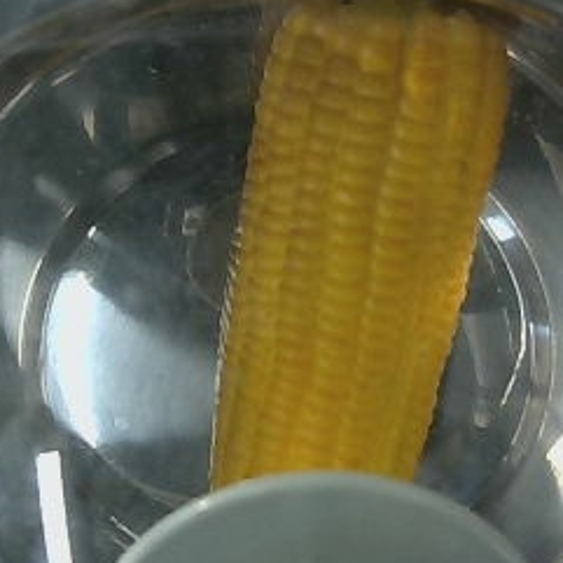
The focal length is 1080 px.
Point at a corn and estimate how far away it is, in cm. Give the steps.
Pixel: (384, 92)
Edges: (239, 226), (467, 267)
Size in pixels = sqrt((467 - 239)^2 + (267 - 226)^2) = 232 px
Actual size ≈ 4.7 cm
Depth = focal length * actual size / size in pixels = 1080 * 4.7 / 232 = 21.9 cm
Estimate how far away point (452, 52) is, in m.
0.198
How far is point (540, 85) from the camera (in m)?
0.232
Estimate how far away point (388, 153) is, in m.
0.205
